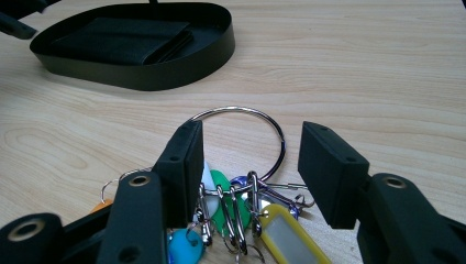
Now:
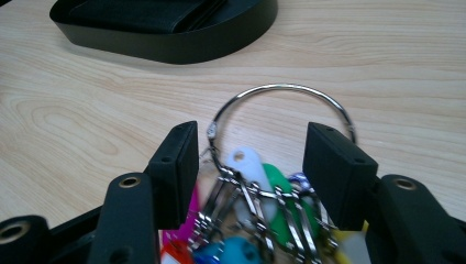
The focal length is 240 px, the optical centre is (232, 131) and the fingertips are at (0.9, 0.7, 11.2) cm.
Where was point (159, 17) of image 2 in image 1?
[132, 51]
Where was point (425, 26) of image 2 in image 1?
[345, 63]
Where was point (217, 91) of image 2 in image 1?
[178, 113]
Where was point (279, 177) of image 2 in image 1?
[223, 180]
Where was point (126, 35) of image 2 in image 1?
[101, 66]
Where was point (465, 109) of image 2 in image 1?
[367, 124]
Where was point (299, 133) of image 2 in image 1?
[243, 146]
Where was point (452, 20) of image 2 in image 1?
[364, 58]
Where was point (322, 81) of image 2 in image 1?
[265, 105]
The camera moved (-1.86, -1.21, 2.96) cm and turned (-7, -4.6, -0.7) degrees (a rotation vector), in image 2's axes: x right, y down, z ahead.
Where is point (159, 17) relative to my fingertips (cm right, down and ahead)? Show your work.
In image 1: (132, 51)
Lens distortion: small
With the camera's turn undone = (132, 51) rotated by (7, 4.6, 0.7) degrees = (151, 19)
Disparity in x = 151 − 159 = -8 px, too small to triangulate
Depth by eye ≈ 23.5 cm
Right of the camera = (x − centre x) × depth / focal length = (159 − 232) × 23.5 / 240 = -7.1 cm
Down from the camera = (y − centre y) × depth / focal length = (17 − 131) × 23.5 / 240 = -11.2 cm
Offset = (right, down, depth) − fingertips = (-7.1, -11.2, 23.5) − (0.9, 0.7, 11.2) = (-8.0, -11.9, 12.3) cm
Between the fingers? no
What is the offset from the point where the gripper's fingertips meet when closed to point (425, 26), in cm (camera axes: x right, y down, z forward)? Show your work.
In image 1: (345, 63)
Lens distortion: small
With the camera's turn undone = (345, 63) rotated by (7, 4.6, 0.7) degrees = (376, 28)
Disparity in x = 376 − 425 = -49 px
Pixels from centre = 376 − 232 = 144 px
Depth = (focal length × move right − pixels from centre × move ahead) / disparity = (240 × (-1.86) − 144 × 2.96) / (-49) = (-446.4 − 426.24) / (-49) = -872.64 / (-49) = 17.8 cm
Right of the camera ≈ 14.5 cm
Down from the camera ≈ -7.9 cm
Offset = (right, down, depth) − fingertips = (14.5, -7.9, 17.8) − (0.9, 0.7, 11.2) = (13.6, -8.6, 6.6) cm
Between the fingers? no
